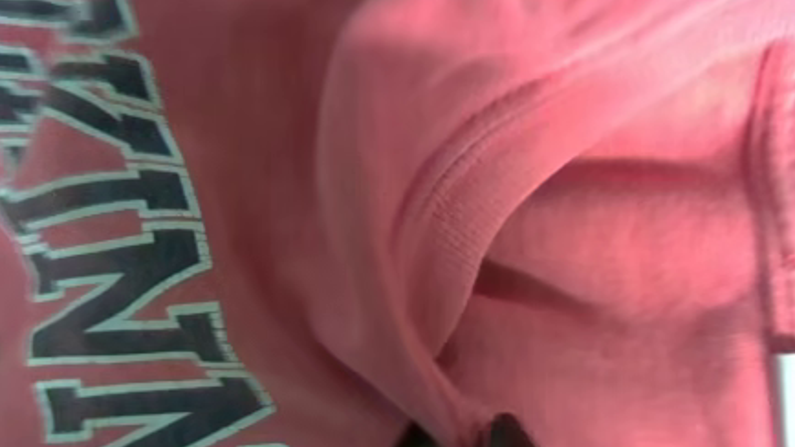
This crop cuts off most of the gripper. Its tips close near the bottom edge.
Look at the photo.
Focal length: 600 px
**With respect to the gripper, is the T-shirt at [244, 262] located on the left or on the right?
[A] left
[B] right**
A

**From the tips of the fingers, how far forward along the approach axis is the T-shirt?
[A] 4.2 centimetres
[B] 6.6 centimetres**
A

